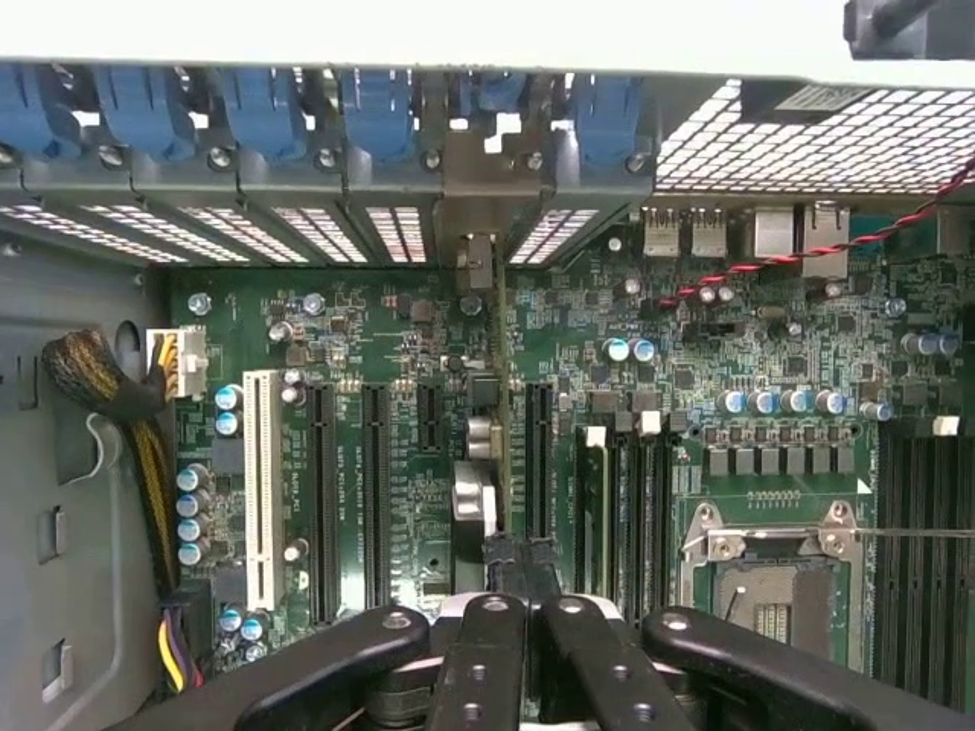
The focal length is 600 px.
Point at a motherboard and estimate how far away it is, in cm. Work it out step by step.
Position in the image: (692, 442)
Endpoints: (176, 446), (889, 449)
Span in pixels = sqrt((889 - 176)^2 + (449 - 446)^2) = 713 px
Actual span ≈ 27.8 cm
Distance from the camera = focal length * actual span / span in pixels = 600 * 27.8 / 713 = 23.4 cm
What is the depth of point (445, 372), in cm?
22.8
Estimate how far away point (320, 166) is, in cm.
11.6
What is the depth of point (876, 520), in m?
0.242
